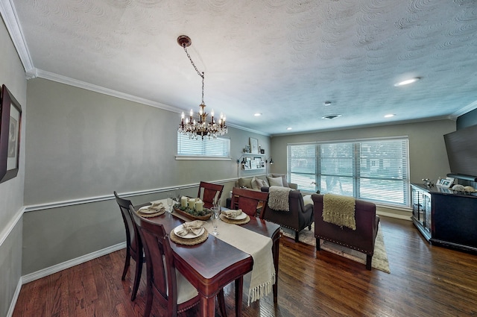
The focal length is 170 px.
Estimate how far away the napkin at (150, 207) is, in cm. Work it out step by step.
Endpoints: (138, 209), (164, 206)
Physical span ≈ 32.8 cm
Span in pixels = √((164 − 138)² + (209 − 206)²) = 26 px
Depth = focal length × physical span ÷ span in pixels = 170 × 32.8 ÷ 26 = 214.5 cm
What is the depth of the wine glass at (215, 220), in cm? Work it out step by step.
Endpoints: (215, 205), (215, 236)
Physical span ≈ 29.2 cm
Span in pixels = 236 − 205 = 31 px
Depth = focal length × physical span ÷ span in pixels = 170 × 29.2 ÷ 31 = 160.1 cm
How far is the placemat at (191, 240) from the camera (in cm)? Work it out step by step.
Endpoints: (169, 238), (208, 236)
Physical span ≈ 31.7 cm
Span in pixels = √((208 − 169)² + (238 − 236)²) = 39 px
Depth = focal length × physical span ÷ span in pixels = 170 × 31.7 ÷ 39 = 138.2 cm
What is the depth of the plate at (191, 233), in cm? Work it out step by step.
Endpoints: (172, 230), (203, 233)
Physical span ≈ 26.9 cm
Span in pixels = √((203 − 172)² + (233 − 230)²) = 31 px
Depth = focal length × physical span ÷ span in pixels = 170 × 26.9 ÷ 31 = 147.5 cm
